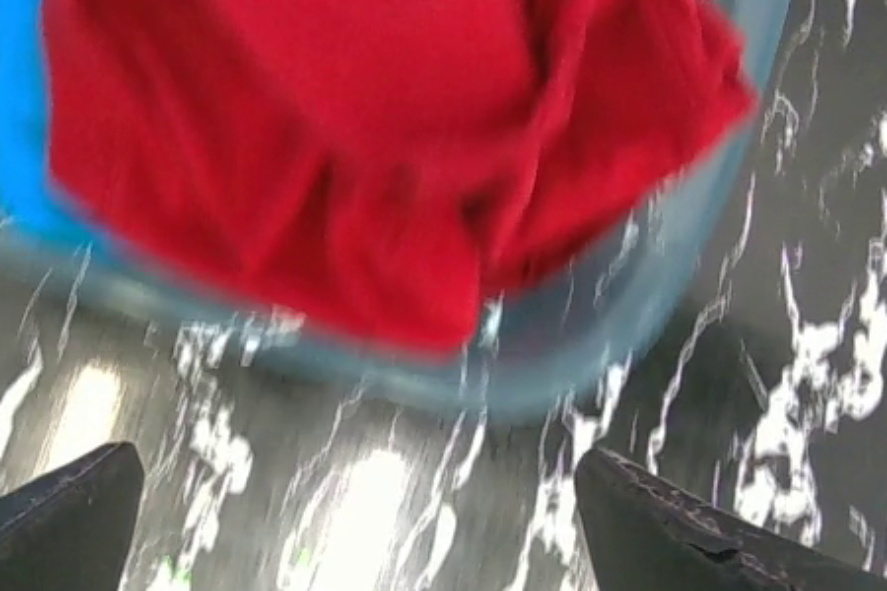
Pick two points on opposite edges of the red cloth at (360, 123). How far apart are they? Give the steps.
Physical size ~ 21.6 cm
Opposite edges: (52, 123), (732, 123)
Size in the image = 732 - 52 = 680 px
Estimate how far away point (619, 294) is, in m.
0.36
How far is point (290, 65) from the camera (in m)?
0.22
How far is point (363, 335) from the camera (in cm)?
26.2
